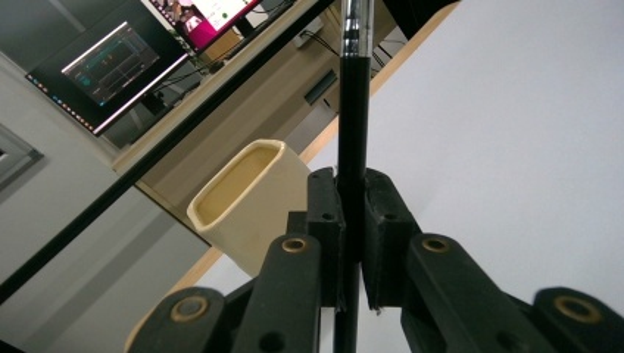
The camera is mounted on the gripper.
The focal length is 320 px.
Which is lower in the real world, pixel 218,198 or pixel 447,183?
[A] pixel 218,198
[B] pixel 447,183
[B] pixel 447,183
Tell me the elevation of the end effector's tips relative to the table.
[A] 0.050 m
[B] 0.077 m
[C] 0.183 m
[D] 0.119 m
[D] 0.119 m
